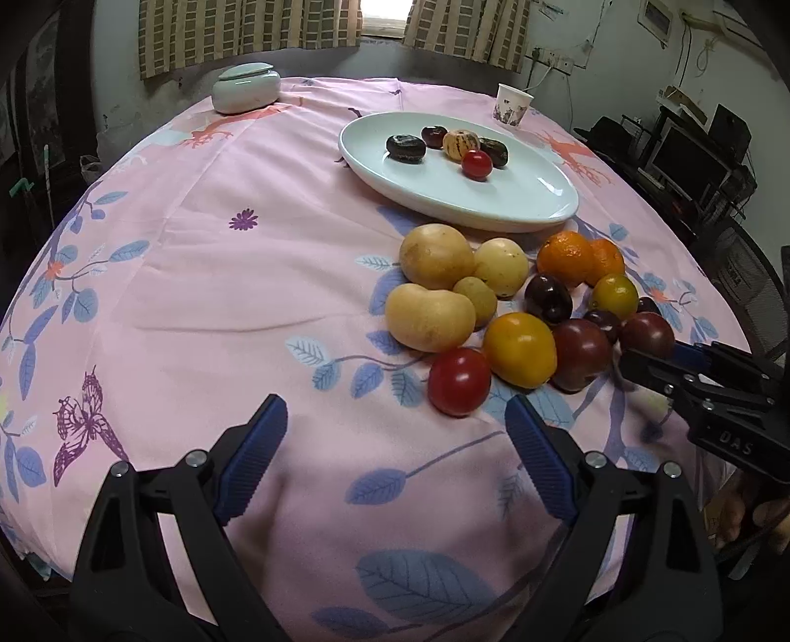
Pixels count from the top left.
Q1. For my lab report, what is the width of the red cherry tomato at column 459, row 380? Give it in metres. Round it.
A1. 0.03

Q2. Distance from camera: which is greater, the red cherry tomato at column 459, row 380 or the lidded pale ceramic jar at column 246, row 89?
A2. lidded pale ceramic jar

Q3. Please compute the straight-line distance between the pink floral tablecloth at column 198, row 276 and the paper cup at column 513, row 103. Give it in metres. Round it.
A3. 0.57

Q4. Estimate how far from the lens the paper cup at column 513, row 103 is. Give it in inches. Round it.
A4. 17

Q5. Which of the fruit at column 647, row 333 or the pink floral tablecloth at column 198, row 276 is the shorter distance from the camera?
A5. fruit

